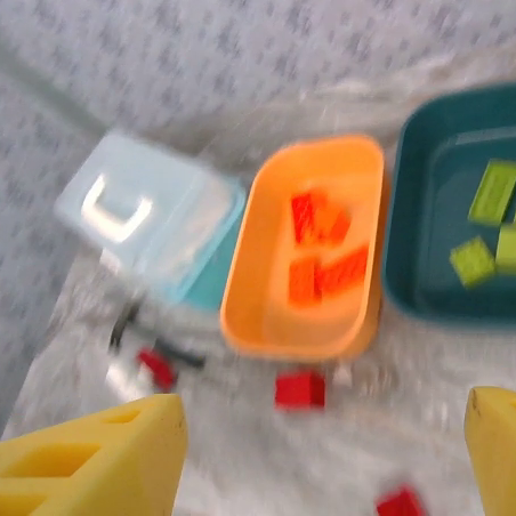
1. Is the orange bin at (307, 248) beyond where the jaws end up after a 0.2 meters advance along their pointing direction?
Yes
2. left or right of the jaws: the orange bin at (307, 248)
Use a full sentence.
To bring the tool in line with the orange bin at (307, 248), nudge it left.
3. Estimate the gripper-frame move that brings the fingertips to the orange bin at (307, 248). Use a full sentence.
In the end effector's own frame, reaching the orange bin at (307, 248) takes a move of 0.014 meters to the left, 0.159 meters down and 0.404 meters forward.
